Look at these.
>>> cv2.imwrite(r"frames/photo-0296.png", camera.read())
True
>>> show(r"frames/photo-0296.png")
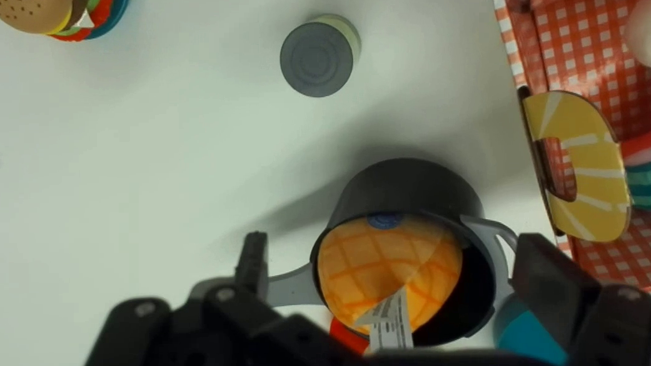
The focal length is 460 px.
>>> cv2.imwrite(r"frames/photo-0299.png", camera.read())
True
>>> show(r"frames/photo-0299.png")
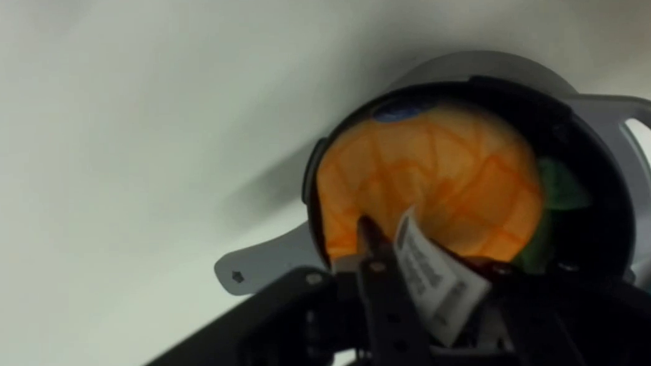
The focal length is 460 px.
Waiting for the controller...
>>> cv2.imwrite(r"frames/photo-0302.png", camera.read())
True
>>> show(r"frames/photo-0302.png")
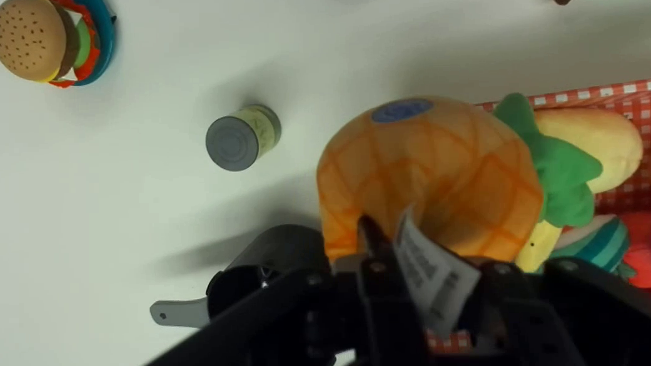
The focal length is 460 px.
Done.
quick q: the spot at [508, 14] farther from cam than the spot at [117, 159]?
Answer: no
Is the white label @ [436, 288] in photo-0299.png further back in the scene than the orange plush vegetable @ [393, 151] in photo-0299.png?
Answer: no
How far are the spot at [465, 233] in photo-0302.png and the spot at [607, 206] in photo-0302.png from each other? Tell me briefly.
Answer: Roughly 272 millimetres.
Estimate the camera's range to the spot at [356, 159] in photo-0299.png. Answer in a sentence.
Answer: The camera is 165 millimetres from the spot at [356, 159] in photo-0299.png.
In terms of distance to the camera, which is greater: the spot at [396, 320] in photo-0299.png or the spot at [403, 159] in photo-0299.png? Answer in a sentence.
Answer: My answer is the spot at [403, 159] in photo-0299.png.
